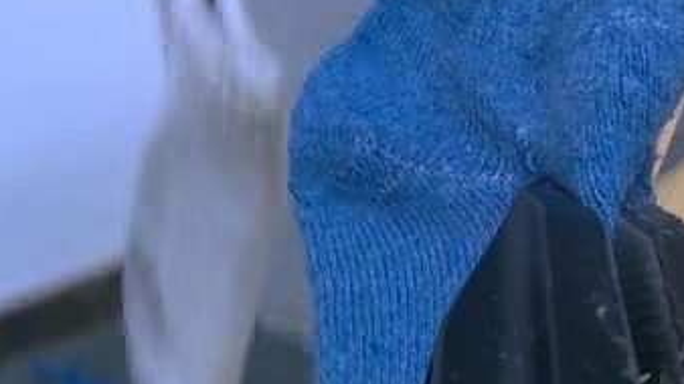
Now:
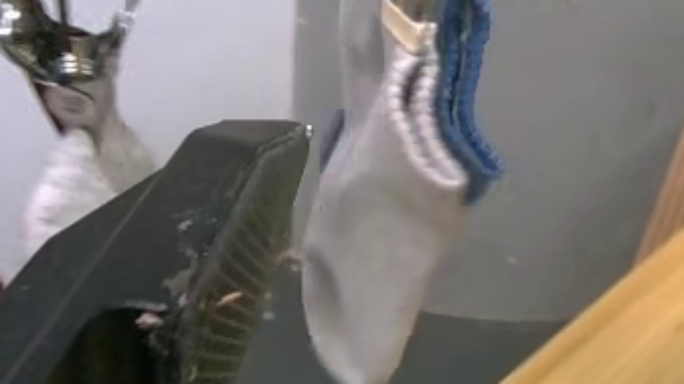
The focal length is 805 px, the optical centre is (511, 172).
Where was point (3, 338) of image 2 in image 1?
on the gripper
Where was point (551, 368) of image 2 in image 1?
out of view
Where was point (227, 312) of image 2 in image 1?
on the gripper
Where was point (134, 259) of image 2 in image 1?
on the gripper
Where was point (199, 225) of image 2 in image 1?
on the gripper
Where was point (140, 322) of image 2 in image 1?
on the gripper
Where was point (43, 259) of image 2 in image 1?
on the gripper
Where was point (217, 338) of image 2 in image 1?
on the gripper
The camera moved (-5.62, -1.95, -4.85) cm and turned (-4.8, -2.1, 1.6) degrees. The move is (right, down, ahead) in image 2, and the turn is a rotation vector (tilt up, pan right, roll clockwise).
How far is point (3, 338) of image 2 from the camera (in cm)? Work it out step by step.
In image 1: it moves with the camera, so can't triangulate
Estimated depth ≈ 6.1 cm
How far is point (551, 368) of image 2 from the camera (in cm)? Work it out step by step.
In image 1: out of view, so can't triangulate
Estimated depth ≈ 40.9 cm
